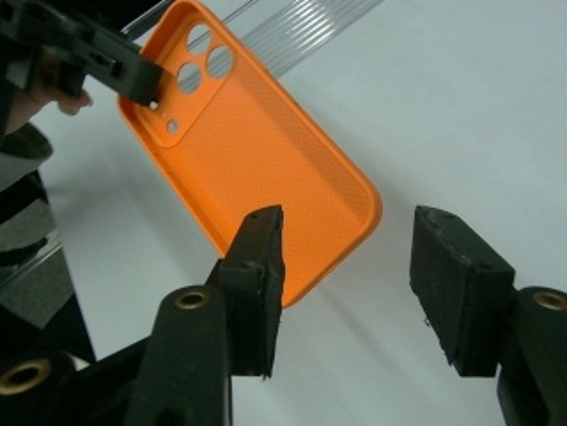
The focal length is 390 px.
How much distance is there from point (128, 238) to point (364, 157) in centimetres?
20.3

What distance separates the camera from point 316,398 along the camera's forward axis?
20.8cm

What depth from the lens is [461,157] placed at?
0.25 m

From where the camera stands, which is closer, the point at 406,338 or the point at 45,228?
the point at 406,338

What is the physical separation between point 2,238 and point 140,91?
1.96 m

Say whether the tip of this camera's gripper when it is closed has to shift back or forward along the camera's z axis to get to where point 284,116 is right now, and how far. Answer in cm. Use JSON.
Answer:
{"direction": "forward", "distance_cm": 7.0}

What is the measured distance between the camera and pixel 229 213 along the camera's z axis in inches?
7.84

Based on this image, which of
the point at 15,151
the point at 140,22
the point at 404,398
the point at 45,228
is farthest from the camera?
the point at 45,228

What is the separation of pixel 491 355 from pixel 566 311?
16 millimetres

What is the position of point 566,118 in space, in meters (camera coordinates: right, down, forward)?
(0.182, -0.061, 0.232)

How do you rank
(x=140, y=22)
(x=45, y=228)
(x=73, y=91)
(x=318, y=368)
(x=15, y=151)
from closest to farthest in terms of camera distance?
(x=318, y=368) → (x=73, y=91) → (x=15, y=151) → (x=140, y=22) → (x=45, y=228)

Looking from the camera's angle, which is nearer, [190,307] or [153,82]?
[190,307]

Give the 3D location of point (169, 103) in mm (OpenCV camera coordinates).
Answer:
(-61, -59, 213)

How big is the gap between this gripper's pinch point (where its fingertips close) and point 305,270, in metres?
0.07

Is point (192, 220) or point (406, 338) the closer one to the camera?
point (406, 338)

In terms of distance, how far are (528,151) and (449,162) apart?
48 mm

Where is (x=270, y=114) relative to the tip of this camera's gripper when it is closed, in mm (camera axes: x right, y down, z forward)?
(-24, -56, 74)

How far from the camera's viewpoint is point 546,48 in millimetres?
264

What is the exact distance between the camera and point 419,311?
0.21m

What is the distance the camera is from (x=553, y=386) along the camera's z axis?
4.9 centimetres

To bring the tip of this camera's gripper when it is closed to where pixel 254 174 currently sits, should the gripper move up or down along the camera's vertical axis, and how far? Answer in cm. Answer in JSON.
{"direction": "up", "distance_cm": 2.7}

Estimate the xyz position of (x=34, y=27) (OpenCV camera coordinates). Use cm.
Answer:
(-12.8, -9.6, 20.9)

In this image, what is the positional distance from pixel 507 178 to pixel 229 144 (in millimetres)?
169

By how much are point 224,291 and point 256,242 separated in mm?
14

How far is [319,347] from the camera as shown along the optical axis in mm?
221

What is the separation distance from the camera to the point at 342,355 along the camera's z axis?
21.3 centimetres

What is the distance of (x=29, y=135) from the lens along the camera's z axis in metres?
0.32
